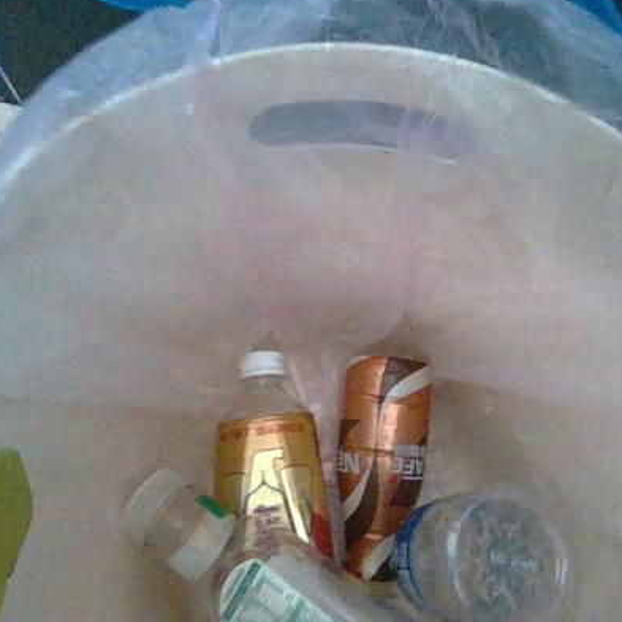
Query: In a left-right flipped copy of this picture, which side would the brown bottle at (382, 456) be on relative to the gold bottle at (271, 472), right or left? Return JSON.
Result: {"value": "left"}
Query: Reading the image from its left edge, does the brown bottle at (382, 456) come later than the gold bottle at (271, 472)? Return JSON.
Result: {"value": "yes"}
